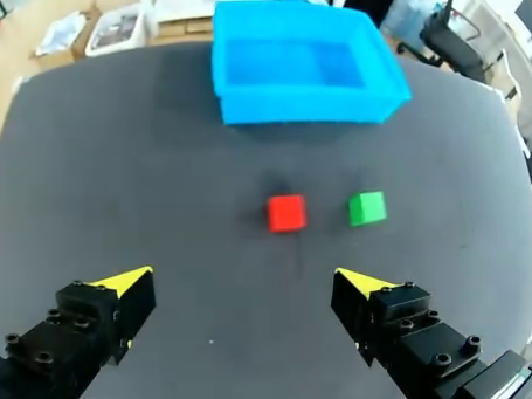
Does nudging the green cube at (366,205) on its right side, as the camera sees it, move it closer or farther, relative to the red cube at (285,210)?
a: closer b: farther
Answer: a
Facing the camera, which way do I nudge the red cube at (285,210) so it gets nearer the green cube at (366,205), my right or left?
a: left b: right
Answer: a
